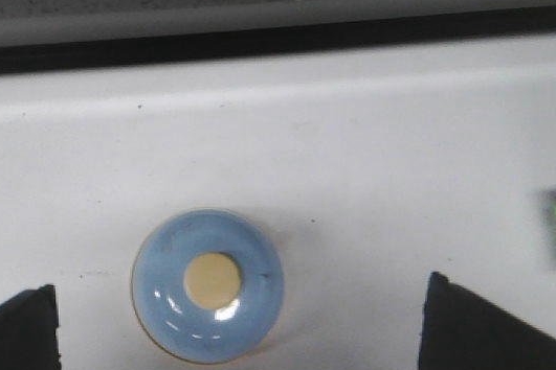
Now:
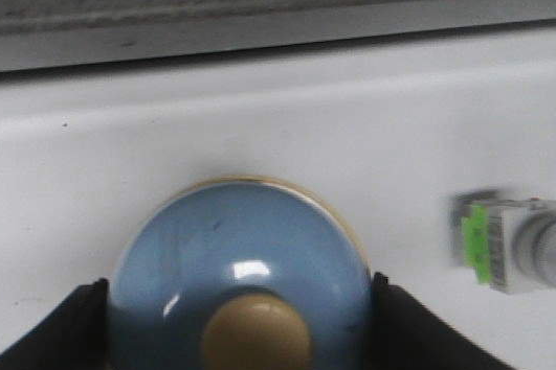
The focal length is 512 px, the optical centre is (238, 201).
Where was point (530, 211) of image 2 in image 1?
out of view
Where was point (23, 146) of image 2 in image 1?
[100, 125]
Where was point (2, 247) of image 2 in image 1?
[71, 219]
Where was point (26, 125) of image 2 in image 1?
[104, 106]
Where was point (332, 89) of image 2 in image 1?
[400, 79]
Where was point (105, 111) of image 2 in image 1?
[178, 95]
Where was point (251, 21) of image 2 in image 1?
out of view
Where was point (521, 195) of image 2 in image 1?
out of view
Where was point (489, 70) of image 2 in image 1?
out of view
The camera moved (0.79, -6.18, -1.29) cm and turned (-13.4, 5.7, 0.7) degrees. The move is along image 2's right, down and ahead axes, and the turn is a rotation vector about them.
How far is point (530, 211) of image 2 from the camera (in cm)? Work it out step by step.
Same point in image 1: out of view, so can't triangulate
Depth by eye: about 20.5 cm
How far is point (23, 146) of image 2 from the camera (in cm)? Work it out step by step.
Same point in image 1: (100, 125)
Lens distortion: small
With the camera's turn undone = (100, 125) rotated by (13.4, -5.7, -0.7) degrees = (30, -7)
Shift in y = -7 - 146 = -153 px
Pixels from centre = -7 - 201 = -208 px
Depth = (focal length * move down - pixels from centre * move ahead) / shift = (512 * (-6.18) - (-208) * (-1.29)) / (-153) = (-3164.16 - 268.32) / (-153) = -3432.48 / (-153) = 22.4 cm
